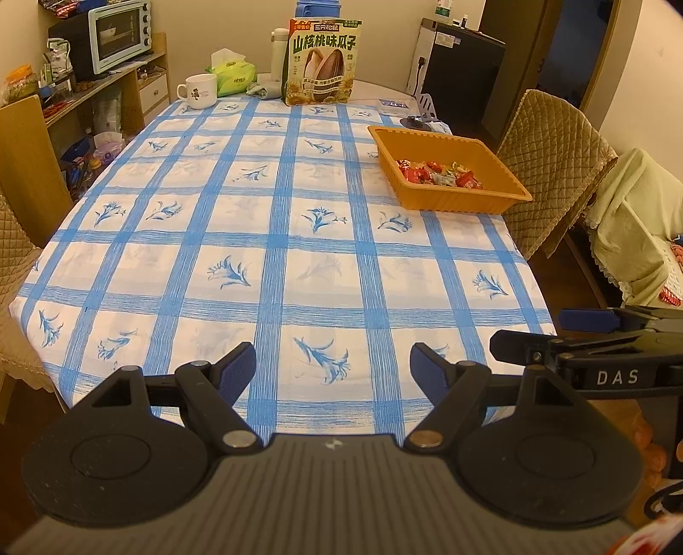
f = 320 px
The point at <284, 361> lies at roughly 319 millimetres from the camera.
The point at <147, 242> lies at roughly 401 millimetres from the camera.
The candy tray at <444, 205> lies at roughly 511 millimetres from the camera.
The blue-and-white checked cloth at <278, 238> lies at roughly 435 millimetres from the camera.
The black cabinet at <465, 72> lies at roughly 1014 millimetres from the camera.
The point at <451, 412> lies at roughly 68 millimetres from the camera.
